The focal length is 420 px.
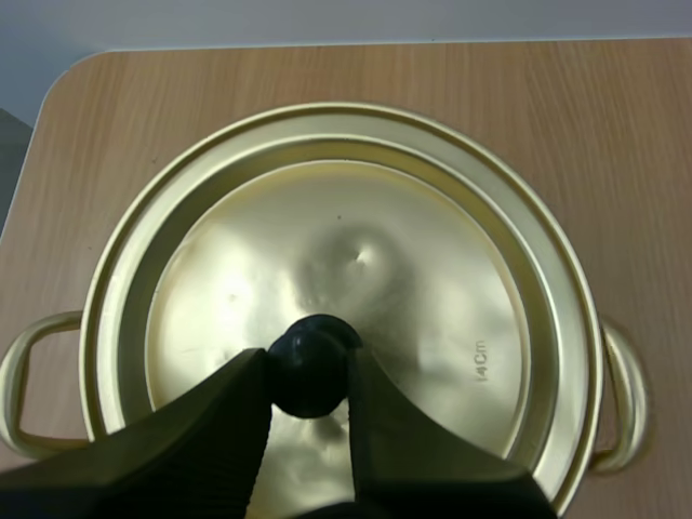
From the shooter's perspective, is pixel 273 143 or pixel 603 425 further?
pixel 603 425

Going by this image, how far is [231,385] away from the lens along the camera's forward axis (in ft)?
0.315

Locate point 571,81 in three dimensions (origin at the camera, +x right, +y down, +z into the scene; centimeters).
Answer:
(13.3, -10.8, 25.5)

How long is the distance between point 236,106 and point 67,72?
0.442ft

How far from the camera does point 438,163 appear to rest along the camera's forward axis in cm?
14.5

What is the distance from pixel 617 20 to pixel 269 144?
23.3 cm

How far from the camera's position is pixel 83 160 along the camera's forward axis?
276mm

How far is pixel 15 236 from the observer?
0.873ft

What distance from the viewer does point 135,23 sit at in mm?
272

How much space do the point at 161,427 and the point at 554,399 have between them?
0.116 metres

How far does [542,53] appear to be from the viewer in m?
0.262

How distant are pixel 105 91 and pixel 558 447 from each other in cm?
33.5

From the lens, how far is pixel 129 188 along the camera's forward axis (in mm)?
266

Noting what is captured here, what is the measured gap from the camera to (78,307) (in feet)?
0.815

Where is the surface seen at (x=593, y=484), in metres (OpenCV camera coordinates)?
(0.113, 0.107, 0.197)

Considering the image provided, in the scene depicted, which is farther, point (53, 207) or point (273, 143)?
point (53, 207)

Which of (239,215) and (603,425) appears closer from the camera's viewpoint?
(239,215)

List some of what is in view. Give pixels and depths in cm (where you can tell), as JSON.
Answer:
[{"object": "round black knob", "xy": [311, 348], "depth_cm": 12.2}, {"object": "lid", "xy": [357, 271]}]
